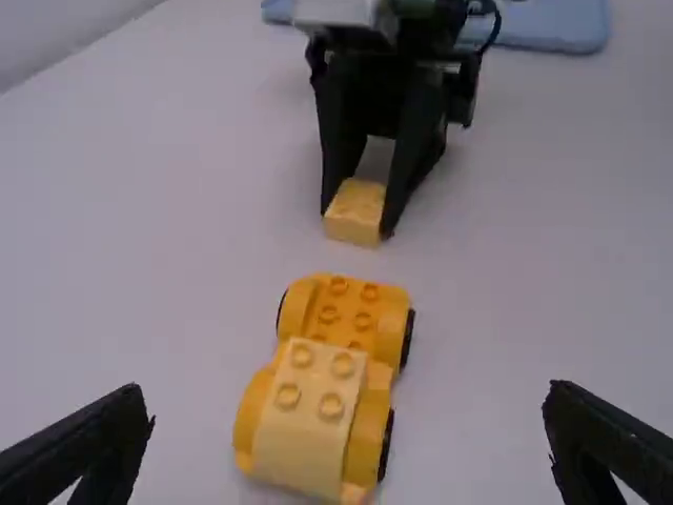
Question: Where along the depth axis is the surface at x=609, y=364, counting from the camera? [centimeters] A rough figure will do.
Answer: approximately 19cm

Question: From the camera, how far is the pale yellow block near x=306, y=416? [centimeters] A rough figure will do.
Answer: approximately 14cm

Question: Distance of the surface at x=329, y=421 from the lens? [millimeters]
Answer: approximately 143mm

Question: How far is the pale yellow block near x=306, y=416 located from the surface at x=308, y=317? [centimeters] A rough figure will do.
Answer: approximately 5cm

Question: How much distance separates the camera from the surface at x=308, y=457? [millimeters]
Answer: approximately 141mm

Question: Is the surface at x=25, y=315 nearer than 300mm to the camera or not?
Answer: yes

